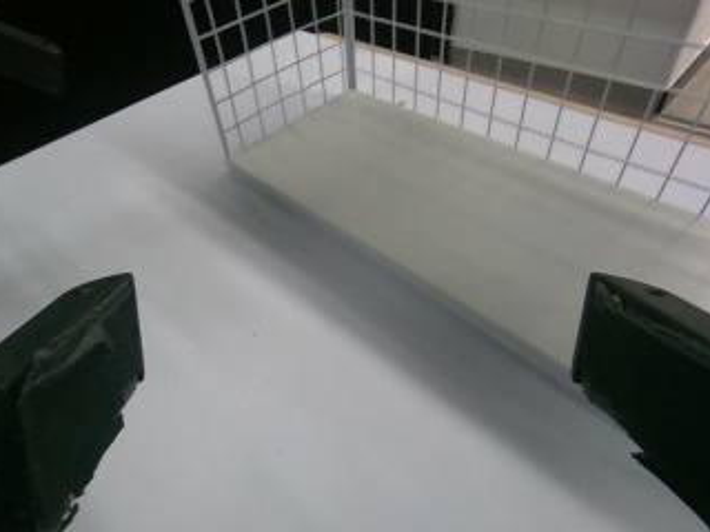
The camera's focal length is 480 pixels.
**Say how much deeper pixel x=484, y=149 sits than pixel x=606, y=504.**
The difference in camera distance, pixel x=484, y=149 minus pixel x=606, y=504, is 6.4 inches.

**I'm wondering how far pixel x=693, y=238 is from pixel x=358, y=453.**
A string stretched from pixel x=358, y=453 to pixel x=693, y=238 would measure 9.4 inches.

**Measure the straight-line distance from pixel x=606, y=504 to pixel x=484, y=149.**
The 3D distance between pixel x=606, y=504 and pixel x=484, y=149 comes to 10.0 inches.

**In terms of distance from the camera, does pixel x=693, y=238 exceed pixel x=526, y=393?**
Yes.

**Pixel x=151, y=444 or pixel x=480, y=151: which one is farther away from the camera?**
Of pixel x=151, y=444 and pixel x=480, y=151, the one farther from the camera is pixel x=480, y=151.

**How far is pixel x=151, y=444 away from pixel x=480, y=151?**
In the real scene, pixel x=151, y=444 and pixel x=480, y=151 are separated by 12.1 inches, point to point.

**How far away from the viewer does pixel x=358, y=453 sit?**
The distance from the camera to pixel x=358, y=453 is 9.5 inches.

